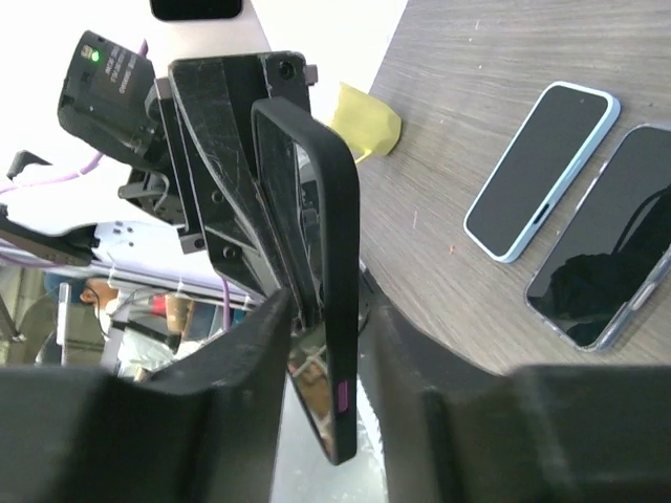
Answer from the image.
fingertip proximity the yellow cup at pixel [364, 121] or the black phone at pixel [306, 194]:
black phone
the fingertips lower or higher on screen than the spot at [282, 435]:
higher
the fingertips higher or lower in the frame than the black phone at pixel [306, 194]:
lower
